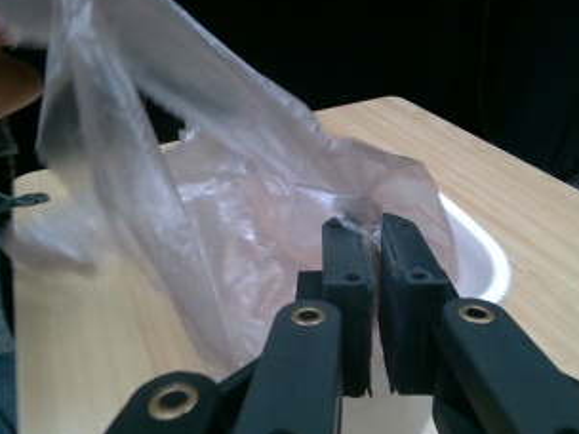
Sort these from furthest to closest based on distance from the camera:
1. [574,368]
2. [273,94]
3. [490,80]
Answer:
[490,80] > [574,368] > [273,94]

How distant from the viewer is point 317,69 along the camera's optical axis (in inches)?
52.73

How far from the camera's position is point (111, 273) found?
0.40m

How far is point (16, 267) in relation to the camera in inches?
16.00

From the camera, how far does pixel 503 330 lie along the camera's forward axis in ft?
0.20

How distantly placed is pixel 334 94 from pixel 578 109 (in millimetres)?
861

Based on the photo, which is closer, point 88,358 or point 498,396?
point 498,396

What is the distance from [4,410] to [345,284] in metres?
0.40

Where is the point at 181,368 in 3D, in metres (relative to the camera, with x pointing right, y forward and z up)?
(-0.080, 0.322, -0.114)

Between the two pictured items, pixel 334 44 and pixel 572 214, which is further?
pixel 334 44

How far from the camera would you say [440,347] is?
69 millimetres

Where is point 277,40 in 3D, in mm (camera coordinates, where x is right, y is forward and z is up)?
(-34, 1230, 523)

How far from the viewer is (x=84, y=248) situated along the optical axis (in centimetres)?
42.3

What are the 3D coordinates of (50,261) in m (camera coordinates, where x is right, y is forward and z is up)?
(-0.223, 0.411, -0.042)

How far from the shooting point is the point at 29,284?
38.8 cm

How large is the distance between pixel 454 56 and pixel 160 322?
1.44 metres

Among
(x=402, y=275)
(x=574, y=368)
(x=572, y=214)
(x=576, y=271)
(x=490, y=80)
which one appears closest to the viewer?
(x=402, y=275)

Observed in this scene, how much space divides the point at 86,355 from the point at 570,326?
0.39 meters

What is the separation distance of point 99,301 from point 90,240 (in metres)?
0.09

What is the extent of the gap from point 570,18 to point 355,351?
1627mm

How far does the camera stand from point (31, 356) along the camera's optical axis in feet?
1.07

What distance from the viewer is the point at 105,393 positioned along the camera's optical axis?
0.30 metres

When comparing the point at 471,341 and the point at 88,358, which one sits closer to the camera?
the point at 471,341
